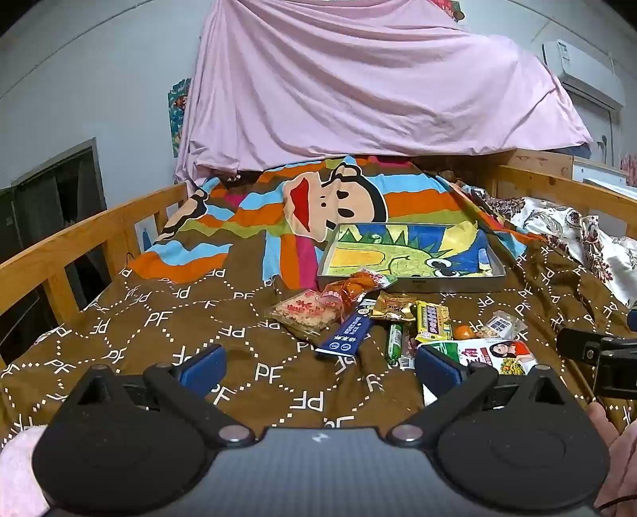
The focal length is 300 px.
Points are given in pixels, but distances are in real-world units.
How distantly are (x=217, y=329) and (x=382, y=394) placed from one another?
0.204 meters

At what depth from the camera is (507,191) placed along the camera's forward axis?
2.781 ft

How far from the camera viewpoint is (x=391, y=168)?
2.860ft

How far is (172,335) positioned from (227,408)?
109mm

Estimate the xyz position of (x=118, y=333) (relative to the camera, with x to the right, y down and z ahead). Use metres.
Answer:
(-0.255, 0.072, 0.301)

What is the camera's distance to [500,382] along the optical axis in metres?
0.082

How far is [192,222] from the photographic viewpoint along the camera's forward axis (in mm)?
671

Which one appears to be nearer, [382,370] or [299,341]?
[382,370]

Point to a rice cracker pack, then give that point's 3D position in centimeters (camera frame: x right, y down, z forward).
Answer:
(305, 312), at (-2.3, 5.0, 40.6)

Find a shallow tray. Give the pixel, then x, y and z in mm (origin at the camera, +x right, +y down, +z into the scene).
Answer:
(410, 280), at (152, 8, 488)

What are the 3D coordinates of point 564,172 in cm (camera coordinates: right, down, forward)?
(67.7, -28.8, 57.4)

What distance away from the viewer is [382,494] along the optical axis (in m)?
0.041

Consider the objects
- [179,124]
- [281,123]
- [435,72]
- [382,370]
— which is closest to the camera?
[382,370]

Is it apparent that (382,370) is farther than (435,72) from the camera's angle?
No

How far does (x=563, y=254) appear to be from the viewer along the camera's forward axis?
17.26 inches

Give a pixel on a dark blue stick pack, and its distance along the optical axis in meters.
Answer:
(346,330), 0.372 meters

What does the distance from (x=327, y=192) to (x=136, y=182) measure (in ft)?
3.309

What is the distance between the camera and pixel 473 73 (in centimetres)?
72.1

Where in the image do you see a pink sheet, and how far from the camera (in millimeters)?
[358,80], 847 millimeters

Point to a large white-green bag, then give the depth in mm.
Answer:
(490,354), 295 mm

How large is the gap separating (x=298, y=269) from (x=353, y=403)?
0.357 m

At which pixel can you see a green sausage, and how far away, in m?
(394, 340), 0.357 m

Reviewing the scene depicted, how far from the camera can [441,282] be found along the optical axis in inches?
18.77
